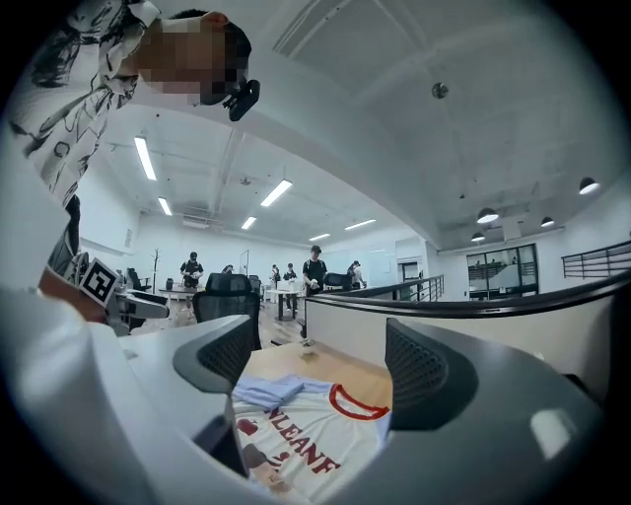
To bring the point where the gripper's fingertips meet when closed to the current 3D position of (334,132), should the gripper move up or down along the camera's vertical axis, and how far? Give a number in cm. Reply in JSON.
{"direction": "up", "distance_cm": 114.0}

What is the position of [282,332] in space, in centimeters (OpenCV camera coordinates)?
(-66.6, 170.6, 269.4)

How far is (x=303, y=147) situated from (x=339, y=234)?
4.885 metres

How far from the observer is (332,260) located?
564.5 centimetres

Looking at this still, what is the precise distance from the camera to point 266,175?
3.376 meters

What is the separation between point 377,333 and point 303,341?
353mm

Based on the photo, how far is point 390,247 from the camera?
4.652 m

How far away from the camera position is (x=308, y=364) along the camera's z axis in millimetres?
544

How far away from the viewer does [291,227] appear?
5.976 meters

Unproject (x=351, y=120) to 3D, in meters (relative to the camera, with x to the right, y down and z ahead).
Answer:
(0.427, -1.522, 1.459)

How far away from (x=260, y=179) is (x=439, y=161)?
4.189 metres

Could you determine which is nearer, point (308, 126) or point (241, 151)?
point (308, 126)

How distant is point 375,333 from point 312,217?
17.704 ft

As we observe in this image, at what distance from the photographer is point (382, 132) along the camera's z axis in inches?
81.38

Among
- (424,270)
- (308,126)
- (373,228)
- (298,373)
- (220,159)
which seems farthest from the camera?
(373,228)

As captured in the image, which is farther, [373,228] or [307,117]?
[373,228]

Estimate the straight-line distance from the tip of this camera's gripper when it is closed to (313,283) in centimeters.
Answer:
243.6

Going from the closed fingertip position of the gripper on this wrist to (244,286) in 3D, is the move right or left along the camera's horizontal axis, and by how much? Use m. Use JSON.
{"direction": "left", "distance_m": 0.582}

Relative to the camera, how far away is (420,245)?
410.2 centimetres

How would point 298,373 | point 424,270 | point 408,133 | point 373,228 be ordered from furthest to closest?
point 373,228
point 424,270
point 408,133
point 298,373

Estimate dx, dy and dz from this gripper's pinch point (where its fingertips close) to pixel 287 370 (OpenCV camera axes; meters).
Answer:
(-0.107, 0.440, 0.385)

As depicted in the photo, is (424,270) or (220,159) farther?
(424,270)

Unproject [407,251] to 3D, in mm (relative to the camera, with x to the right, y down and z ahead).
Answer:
(2965, 127, 4394)

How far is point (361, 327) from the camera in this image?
59.9 cm

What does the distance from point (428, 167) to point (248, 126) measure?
11.720ft

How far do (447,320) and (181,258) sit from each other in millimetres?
6300

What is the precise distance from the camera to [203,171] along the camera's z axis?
2.778 m
